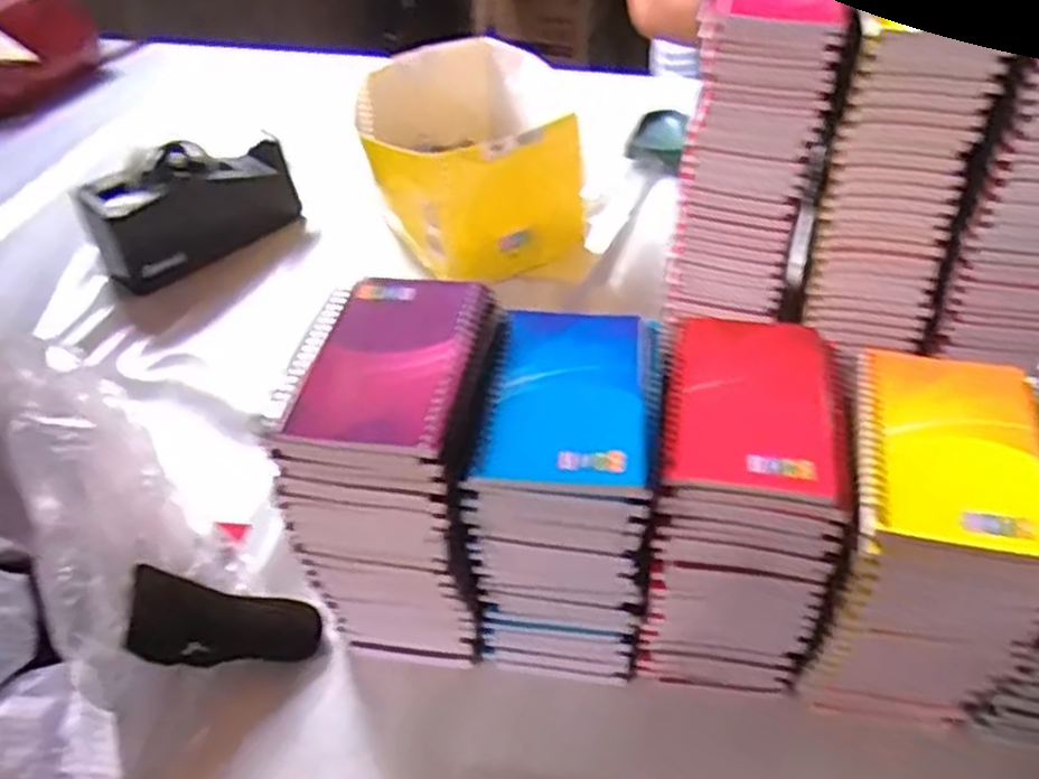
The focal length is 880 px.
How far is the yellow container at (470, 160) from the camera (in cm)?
88.8
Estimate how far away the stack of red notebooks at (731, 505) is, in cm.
52.5
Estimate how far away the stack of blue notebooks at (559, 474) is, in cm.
52.3
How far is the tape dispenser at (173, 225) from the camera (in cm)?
87.9
